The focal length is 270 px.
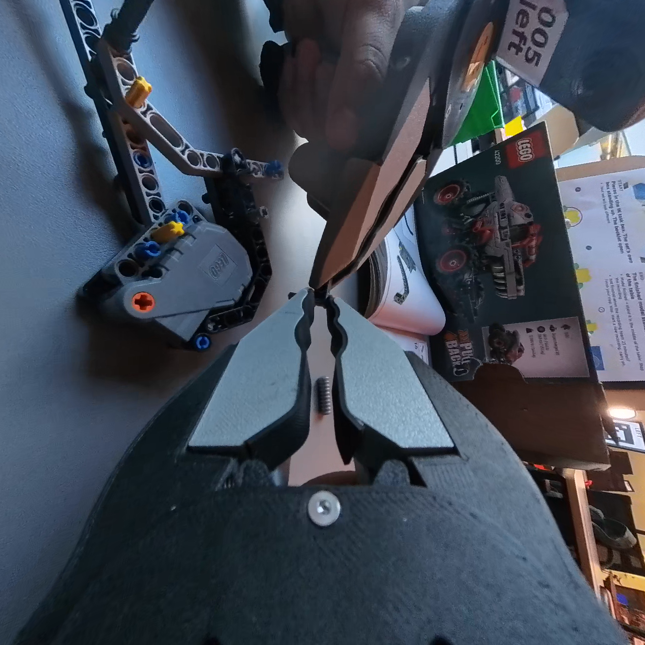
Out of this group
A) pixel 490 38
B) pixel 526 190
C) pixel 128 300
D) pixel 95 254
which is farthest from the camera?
pixel 526 190

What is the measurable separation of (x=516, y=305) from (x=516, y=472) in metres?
0.272

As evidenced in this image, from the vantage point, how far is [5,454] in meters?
0.082

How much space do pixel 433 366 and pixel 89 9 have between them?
1.177ft

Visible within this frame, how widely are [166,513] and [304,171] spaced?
0.152m

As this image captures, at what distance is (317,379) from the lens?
183 mm

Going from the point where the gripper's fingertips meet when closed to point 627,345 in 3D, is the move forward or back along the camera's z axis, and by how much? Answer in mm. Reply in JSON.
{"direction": "forward", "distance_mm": 192}

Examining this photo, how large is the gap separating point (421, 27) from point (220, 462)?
0.161 metres

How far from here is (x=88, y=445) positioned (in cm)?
9.6

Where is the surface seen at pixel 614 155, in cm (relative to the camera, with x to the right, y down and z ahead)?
(338.2, -193.7, 312.9)

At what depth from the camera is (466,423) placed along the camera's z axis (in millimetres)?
70

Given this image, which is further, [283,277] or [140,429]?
[283,277]

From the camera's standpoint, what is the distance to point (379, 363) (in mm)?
89

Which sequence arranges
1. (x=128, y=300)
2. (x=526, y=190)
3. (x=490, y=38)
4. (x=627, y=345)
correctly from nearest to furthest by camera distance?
(x=128, y=300), (x=490, y=38), (x=526, y=190), (x=627, y=345)

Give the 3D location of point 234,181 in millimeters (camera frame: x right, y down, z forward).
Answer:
(-38, -61, 117)

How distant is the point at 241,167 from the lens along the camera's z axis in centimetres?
11.6

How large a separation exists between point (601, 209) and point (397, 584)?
537mm

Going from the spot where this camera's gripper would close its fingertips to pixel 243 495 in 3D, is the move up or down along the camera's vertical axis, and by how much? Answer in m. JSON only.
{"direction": "down", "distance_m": 0.047}

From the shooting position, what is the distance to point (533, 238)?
0.272 meters

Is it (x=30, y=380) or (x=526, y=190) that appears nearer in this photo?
(x=30, y=380)

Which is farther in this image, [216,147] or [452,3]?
[216,147]

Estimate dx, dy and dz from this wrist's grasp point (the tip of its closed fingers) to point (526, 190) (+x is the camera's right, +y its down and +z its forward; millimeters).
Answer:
(211, -122, 126)

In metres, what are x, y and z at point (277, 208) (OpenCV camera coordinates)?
(-0.030, -0.075, 0.180)

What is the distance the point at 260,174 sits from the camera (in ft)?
0.439

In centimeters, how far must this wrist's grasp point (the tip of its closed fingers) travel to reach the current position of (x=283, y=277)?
3.6

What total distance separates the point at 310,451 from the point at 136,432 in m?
0.098

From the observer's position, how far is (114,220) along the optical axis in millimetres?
111
